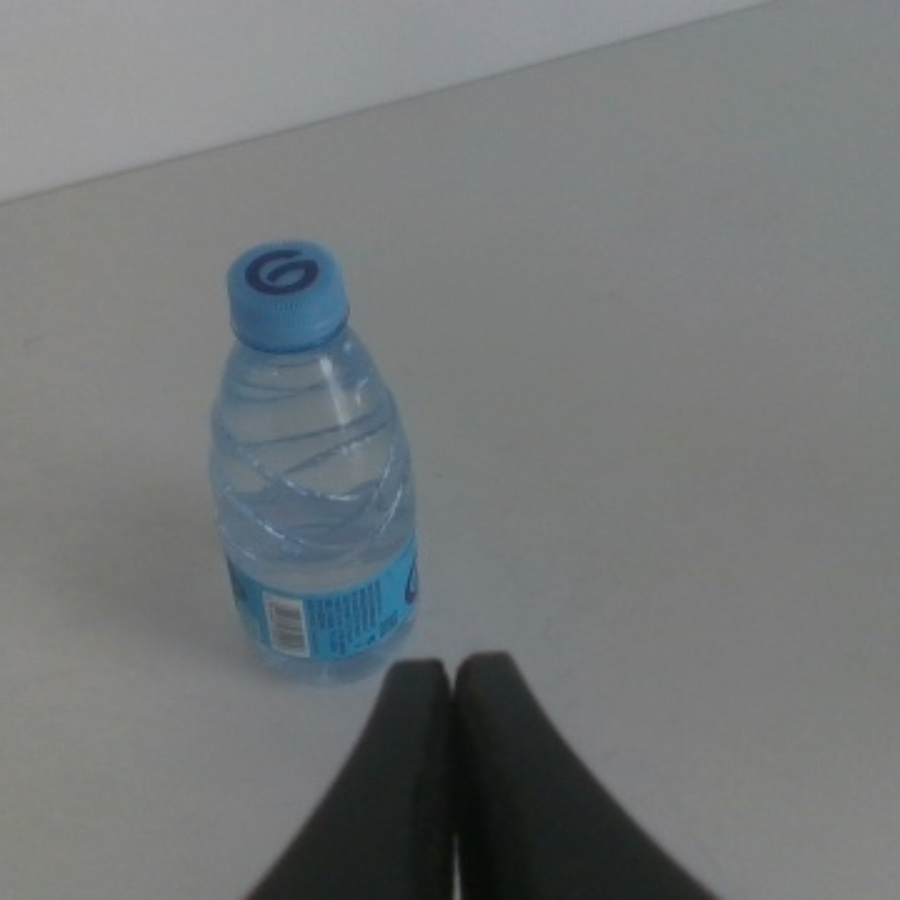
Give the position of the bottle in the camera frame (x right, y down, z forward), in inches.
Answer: -1.5, 0.1, 13.0
